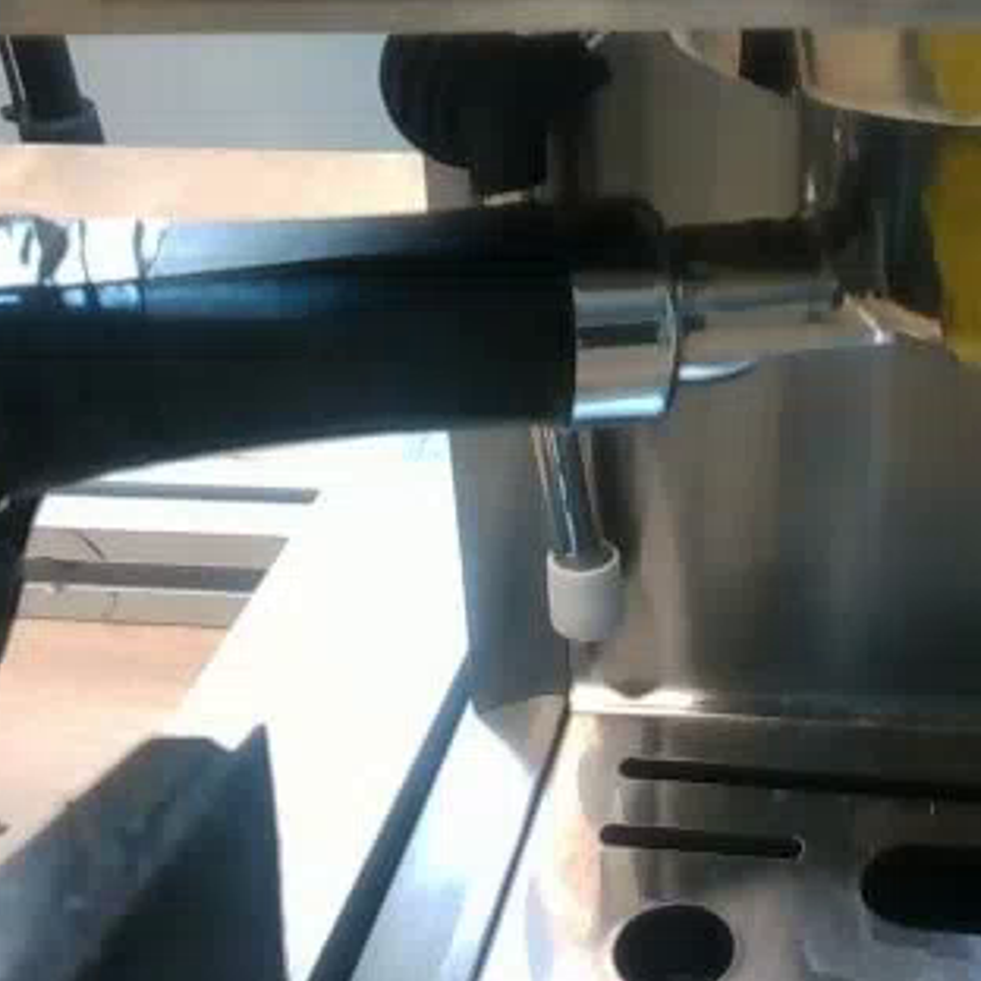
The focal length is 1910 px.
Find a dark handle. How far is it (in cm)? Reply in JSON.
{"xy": [29, 378], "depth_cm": 19.6}
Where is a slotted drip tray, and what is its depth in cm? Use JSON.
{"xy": [847, 919], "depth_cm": 30.2}
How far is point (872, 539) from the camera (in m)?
0.324
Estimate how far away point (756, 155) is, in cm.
29.1
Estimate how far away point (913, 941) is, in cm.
29.8
